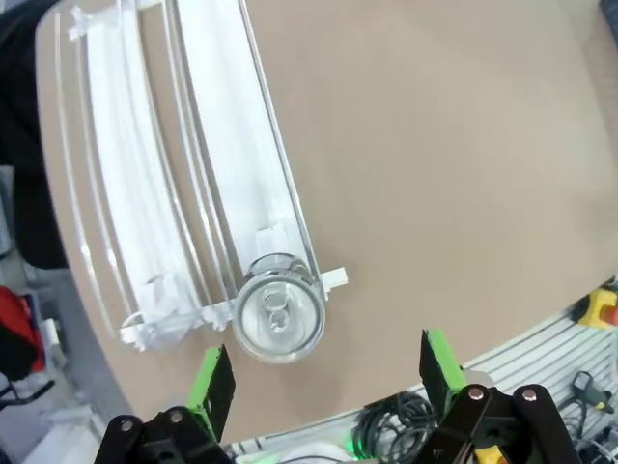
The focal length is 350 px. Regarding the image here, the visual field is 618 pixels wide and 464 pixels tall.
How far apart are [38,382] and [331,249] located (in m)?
1.57

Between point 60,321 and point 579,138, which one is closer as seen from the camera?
point 579,138

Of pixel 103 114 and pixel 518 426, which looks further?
pixel 103 114

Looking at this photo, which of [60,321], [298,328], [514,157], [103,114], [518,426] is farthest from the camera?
[60,321]

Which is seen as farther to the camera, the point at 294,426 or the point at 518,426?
the point at 294,426

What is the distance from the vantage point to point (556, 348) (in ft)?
1.85

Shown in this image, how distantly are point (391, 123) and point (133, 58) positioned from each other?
0.29 metres

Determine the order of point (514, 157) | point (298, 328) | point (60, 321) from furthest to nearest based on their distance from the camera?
point (60, 321) → point (514, 157) → point (298, 328)

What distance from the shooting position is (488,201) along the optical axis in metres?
0.36

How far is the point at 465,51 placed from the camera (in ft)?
1.12

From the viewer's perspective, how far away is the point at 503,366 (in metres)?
0.55

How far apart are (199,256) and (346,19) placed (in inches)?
11.73

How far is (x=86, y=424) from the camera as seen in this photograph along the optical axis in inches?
47.72

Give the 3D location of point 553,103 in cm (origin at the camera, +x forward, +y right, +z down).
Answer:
(36.2, 31.8, -19.5)

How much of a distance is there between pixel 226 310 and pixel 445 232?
24.6 centimetres

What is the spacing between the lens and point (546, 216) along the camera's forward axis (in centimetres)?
37.7

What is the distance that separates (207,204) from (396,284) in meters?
0.21

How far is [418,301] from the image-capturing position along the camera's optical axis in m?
0.37

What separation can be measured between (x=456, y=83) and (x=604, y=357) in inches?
28.32

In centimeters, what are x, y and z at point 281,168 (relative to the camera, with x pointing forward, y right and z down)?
(33.1, -3.4, -7.9)

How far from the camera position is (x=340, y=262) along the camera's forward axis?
0.35 metres

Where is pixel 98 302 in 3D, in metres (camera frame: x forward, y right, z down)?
(0.328, -0.238, 0.057)

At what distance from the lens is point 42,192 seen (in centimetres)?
74.4
